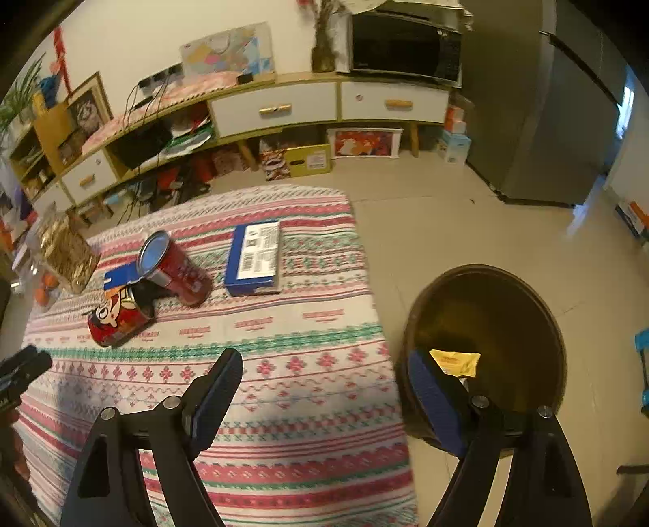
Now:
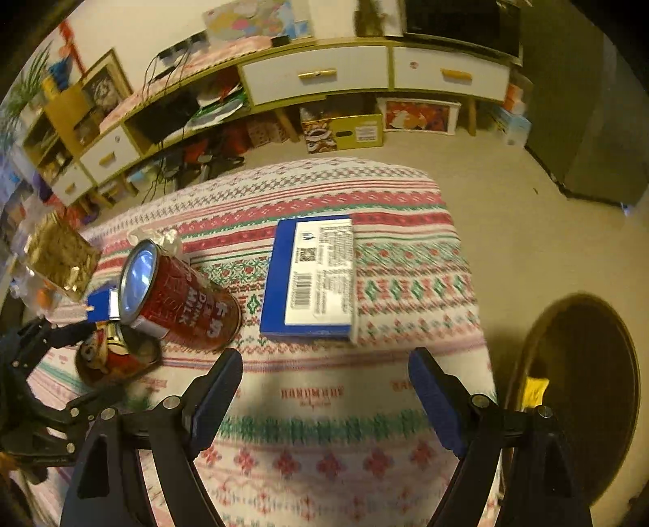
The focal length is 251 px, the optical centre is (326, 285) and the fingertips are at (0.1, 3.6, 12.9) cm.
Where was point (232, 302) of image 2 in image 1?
[206, 276]
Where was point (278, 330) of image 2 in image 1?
[233, 282]
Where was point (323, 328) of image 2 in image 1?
[258, 279]
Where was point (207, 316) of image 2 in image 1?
[193, 276]
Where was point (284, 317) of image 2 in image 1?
[237, 275]
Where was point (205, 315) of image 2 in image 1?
[191, 275]
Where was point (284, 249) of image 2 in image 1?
[238, 241]
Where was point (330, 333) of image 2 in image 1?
[262, 282]
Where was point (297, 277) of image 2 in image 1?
[245, 254]
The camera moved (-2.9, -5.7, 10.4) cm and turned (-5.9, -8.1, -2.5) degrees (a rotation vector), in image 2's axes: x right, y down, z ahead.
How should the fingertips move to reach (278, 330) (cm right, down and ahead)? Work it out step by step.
Same point in image 1: (233, 282)
Lens distortion: small
Corrected for the turn = (233, 282) rotated by (5.9, 8.1, 2.5) degrees = (272, 253)
Disparity in y = 253 − 330 = -77 px
Pixels from centre = 253 − 285 = -32 px
Depth = (focal length × move down − pixels from centre × move ahead) / disparity = (251 × (-5.7) − (-32) × 10.4) / (-77) = (-1430.7 − (-332.8)) / (-77) = -1097.9 / (-77) = 14.3 cm
Right of the camera = (x − centre x) × depth / focal length = (278 − 326) × 14.3 / 251 = -2.7 cm
Down from the camera = (y − centre y) × depth / focal length = (330 − 285) × 14.3 / 251 = 2.6 cm
From the fingertips = (right, down, depth) − fingertips = (-2.7, 2.6, 14.3) − (0.1, 3.6, 12.9) = (-2.8, -1.0, 1.4) cm
Would closing now pinch that exact spot? no
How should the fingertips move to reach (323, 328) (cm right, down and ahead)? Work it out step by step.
Same point in image 1: (258, 279)
Lens distortion: small
Corrected for the turn = (258, 279) rotated by (5.9, 8.1, 2.5) degrees = (295, 251)
Disparity in y = 251 − 328 = -77 px
Pixels from centre = 251 − 285 = -34 px
Depth = (focal length × move down − pixels from centre × move ahead) / disparity = (251 × (-5.7) − (-34) × 10.4) / (-77) = (-1430.7 − (-353.6)) / (-77) = -1077.1 / (-77) = 14.0 cm
Right of the camera = (x − centre x) × depth / focal length = (323 − 326) × 14.0 / 251 = -0.2 cm
Down from the camera = (y − centre y) × depth / focal length = (328 − 285) × 14.0 / 251 = 2.4 cm
From the fingertips = (right, down, depth) − fingertips = (-0.2, 2.4, 14.0) − (0.1, 3.6, 12.9) = (-0.3, -1.2, 1.1) cm
Would closing now pinch that exact spot? maybe
